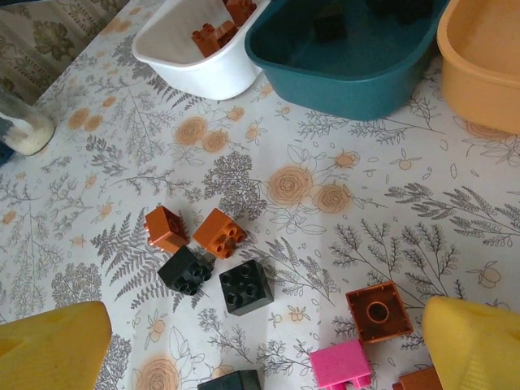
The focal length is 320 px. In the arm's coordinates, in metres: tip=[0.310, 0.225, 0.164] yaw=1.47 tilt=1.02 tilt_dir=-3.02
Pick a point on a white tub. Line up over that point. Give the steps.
White tub: pixel (191, 68)
Where the gripper would land: (331, 349)
Gap right in the image: about -0.097 m
Gap up in the image: about 0.246 m
Image right, in the arm's axes = (cos(yaw), sin(yaw)) = (cos(1.47), sin(1.47)) = (0.101, 0.995)
Image up, in the arm's axes = (-sin(yaw), cos(yaw)) = (-0.995, 0.101)
Move = gap right * image right + gap up * image up = -0.097 * (0.101, 0.995) + 0.246 * (-0.995, 0.101) = (-0.255, -0.072) m
Target = tip + move = (0.310, 0.225) + (-0.255, -0.072) = (0.055, 0.153) m
Length of the move = sqrt((-0.255)^2 + (-0.072)^2) = 0.265 m
Lined up already (within 0.02 m)? 0.265 >= 0.02, so no
